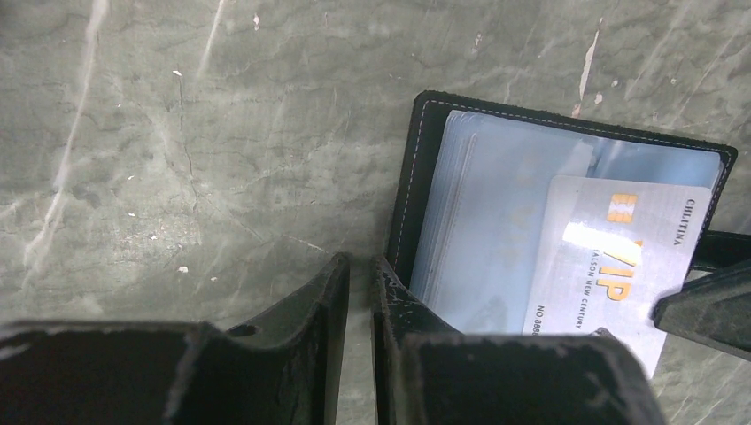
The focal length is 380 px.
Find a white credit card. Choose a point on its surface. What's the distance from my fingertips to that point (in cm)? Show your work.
Where the fingertips would meet: pixel (358, 259), depth ~ 14.9 cm
White credit card: pixel (622, 226), depth ~ 15.0 cm
Forward = object depth - fingertip depth = 15.0 - 14.9 = 0.1 cm
Right of the fingertips ~ 10.4 cm
Down from the fingertips ~ -1.3 cm
Distance = sqrt(forward**2 + right**2 + down**2) = sqrt(0.1**2 + 10.4**2 + (-1.3)**2) = 10.5 cm
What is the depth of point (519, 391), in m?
0.031
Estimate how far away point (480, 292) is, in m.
0.153
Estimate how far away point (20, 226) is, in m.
0.123
